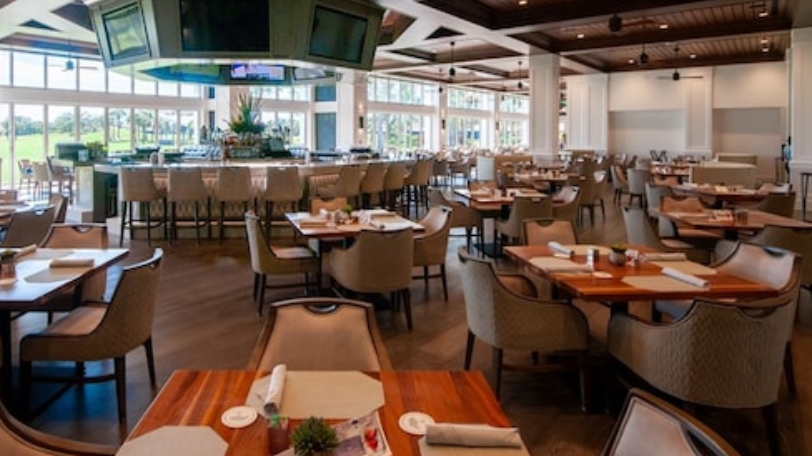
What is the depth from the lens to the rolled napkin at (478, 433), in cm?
132.0
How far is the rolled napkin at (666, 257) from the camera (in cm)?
326.4
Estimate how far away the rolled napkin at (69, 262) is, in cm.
307.0
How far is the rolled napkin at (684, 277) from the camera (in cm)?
278.9
